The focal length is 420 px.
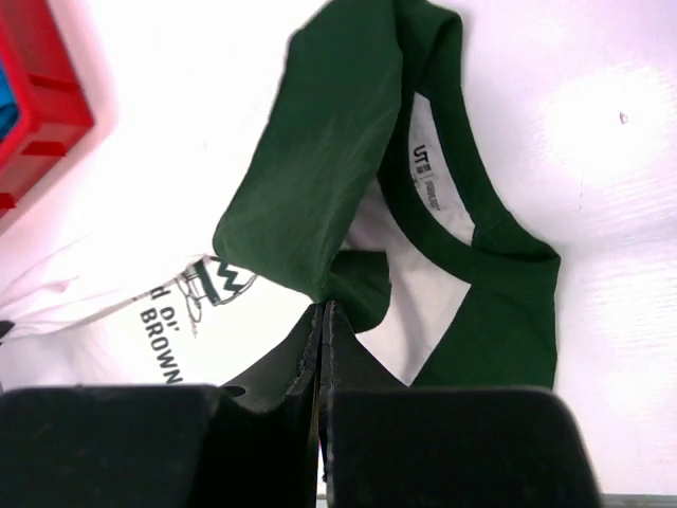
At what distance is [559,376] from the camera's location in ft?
0.946

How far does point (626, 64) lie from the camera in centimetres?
24.6

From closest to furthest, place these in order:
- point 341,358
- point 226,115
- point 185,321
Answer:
point 341,358 → point 226,115 → point 185,321

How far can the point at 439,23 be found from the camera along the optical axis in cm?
27.9

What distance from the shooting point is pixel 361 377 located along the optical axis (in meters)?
0.082

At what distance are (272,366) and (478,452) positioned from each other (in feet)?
0.205

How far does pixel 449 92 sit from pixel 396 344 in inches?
7.62

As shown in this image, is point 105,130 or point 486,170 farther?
point 105,130

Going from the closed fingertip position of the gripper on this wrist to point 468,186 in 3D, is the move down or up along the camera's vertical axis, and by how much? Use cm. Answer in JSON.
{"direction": "up", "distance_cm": 6.9}

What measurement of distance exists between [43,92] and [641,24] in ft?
1.676

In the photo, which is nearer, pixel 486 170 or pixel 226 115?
pixel 486 170

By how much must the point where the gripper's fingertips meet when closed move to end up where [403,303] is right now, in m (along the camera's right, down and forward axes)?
(0.055, 0.017, 0.179)

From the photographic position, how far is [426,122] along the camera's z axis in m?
0.301

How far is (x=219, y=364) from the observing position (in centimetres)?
43.3

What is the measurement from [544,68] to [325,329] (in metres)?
0.246

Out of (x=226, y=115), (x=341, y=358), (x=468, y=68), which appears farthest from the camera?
(x=226, y=115)

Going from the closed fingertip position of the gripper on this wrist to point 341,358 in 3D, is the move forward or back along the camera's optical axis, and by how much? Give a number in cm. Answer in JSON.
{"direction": "back", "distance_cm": 5.7}

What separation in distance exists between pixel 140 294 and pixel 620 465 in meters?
0.473

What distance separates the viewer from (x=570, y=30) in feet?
0.838

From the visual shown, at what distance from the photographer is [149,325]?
1.569 ft

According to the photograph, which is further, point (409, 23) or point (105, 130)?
point (105, 130)

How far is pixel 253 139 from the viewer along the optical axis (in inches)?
14.53

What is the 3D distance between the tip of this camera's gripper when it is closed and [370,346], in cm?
20.9

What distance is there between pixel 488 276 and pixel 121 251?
0.404 meters

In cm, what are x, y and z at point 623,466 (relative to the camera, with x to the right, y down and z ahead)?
(19.1, 14.1, 27.9)

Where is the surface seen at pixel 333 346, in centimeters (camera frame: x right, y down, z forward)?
(-0.2, 2.1, 10.0)

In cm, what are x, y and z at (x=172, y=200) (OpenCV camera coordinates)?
(-17.3, -5.8, 42.9)
